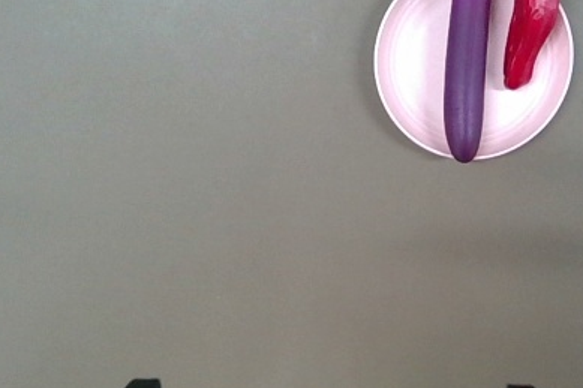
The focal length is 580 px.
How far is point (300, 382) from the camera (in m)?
0.700
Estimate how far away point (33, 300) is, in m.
0.681
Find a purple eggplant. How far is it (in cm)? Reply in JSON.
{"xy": [466, 45], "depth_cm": 54.5}
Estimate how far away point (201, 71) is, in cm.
61.3
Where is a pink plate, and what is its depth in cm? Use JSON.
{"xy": [411, 42], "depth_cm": 59.0}
